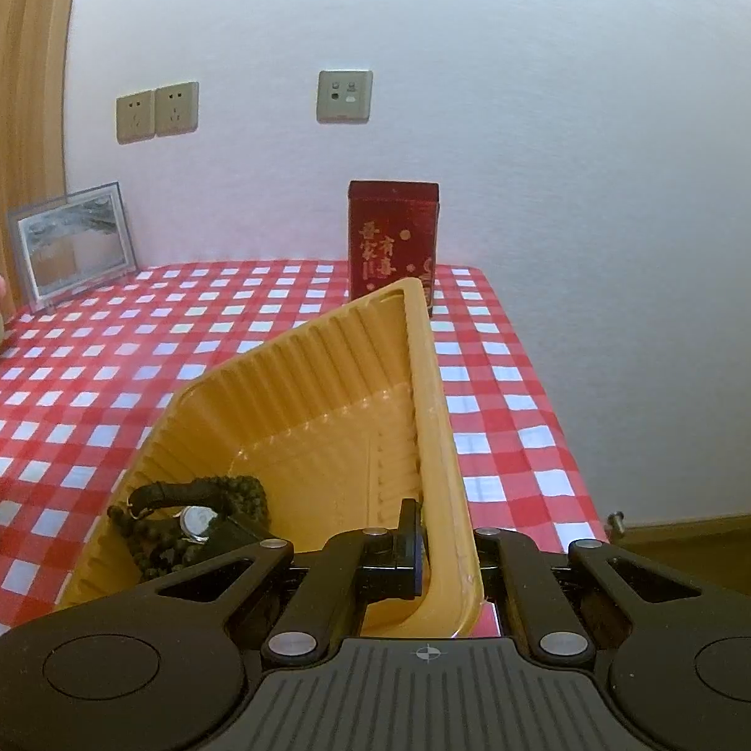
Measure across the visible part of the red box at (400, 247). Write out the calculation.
Real size ≈ 10.4 cm
Opposite edges: (347, 245), (436, 249)
Size in the image = sqrt((436 - 347)^2 + (249 - 245)^2) = 89 px
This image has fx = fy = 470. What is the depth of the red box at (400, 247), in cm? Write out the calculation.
Distance from the camera = focal length * real size / size in the image = 470 * 10.4 / 89 = 54.9 cm
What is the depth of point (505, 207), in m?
0.72
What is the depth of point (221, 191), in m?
0.67
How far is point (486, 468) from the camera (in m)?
0.34
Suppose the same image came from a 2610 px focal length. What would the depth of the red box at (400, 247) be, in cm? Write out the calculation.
Distance from the camera = focal length * real size / size in the image = 2610 * 10.4 / 89 = 305.0 cm
